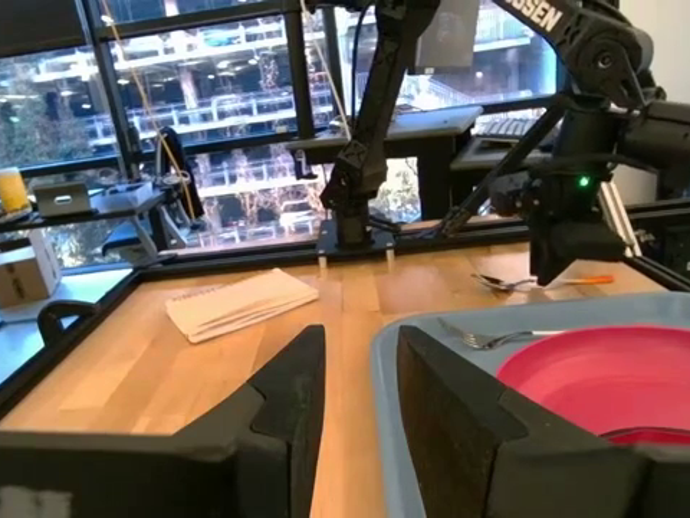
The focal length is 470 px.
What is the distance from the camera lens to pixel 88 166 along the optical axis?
3117 millimetres

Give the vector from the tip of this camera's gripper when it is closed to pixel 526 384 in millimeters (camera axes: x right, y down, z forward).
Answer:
(144, 82, 275)

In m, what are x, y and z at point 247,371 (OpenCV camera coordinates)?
(-0.105, 0.122, 0.495)

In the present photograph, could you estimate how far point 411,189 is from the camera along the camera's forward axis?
1.251m

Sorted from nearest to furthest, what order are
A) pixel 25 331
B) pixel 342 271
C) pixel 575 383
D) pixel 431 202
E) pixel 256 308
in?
pixel 575 383, pixel 256 308, pixel 342 271, pixel 431 202, pixel 25 331

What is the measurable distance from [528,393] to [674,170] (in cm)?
26.5

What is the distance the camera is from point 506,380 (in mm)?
379

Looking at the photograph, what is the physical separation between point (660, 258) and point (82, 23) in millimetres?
3372

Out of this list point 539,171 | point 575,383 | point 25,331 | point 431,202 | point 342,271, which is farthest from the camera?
point 25,331

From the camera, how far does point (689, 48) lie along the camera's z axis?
240.4 cm

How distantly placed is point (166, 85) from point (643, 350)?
3219 mm

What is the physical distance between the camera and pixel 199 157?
3112 mm

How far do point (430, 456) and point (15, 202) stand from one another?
95.02 inches

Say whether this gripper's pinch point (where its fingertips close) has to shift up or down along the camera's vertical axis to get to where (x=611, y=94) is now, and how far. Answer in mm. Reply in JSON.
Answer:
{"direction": "up", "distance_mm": 181}

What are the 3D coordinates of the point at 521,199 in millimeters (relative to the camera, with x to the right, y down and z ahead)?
(196, -67, 533)

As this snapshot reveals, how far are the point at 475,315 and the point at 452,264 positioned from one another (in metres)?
0.223

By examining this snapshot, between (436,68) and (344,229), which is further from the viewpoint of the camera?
(436,68)

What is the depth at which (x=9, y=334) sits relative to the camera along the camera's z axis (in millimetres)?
2730

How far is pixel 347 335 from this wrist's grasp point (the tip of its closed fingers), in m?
0.445

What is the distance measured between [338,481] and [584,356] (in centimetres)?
23.2

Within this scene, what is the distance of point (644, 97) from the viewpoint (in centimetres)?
46.5

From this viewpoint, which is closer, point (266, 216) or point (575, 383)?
point (575, 383)

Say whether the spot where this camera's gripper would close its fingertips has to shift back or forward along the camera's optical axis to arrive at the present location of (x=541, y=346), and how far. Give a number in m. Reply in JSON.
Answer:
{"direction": "forward", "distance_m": 0.299}

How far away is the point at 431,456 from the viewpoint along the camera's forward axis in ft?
0.268

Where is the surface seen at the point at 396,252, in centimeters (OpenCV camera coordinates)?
(8.4, -1.1, 78.9)

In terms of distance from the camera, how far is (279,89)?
9.947 feet

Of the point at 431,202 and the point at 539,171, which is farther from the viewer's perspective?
the point at 431,202
